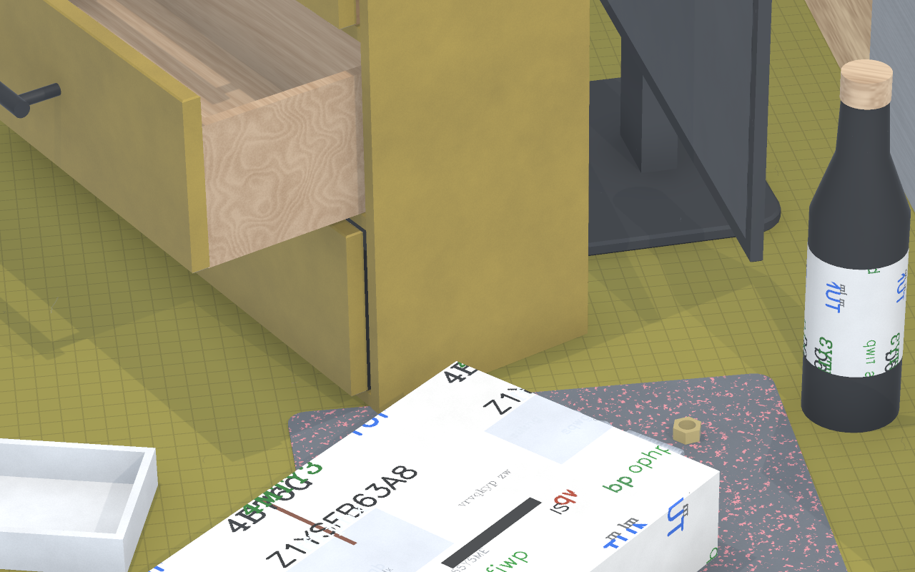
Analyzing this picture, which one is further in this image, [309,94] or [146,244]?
[146,244]

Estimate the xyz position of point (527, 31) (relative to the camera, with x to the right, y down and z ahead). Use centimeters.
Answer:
(4.2, -15.1, 219.7)

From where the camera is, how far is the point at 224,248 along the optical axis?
215.1 centimetres

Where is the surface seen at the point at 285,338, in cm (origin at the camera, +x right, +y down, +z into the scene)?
(-10.7, 3.3, 230.9)

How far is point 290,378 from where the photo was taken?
230.0cm

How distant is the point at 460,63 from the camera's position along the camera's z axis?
7.140 feet

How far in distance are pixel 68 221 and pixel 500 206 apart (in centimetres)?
36.3

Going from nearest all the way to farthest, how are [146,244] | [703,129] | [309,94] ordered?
[309,94] → [703,129] → [146,244]

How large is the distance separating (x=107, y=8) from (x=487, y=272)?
1.133ft

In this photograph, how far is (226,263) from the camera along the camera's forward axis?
7.694 feet

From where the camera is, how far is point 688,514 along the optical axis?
2.085 metres

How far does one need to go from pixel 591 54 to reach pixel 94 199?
1.297 feet

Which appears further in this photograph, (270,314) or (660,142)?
(660,142)

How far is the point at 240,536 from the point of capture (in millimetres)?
2049

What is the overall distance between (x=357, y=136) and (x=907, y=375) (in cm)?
38.5

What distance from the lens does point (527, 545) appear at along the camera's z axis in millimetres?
2038

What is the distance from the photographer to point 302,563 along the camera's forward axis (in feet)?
6.647
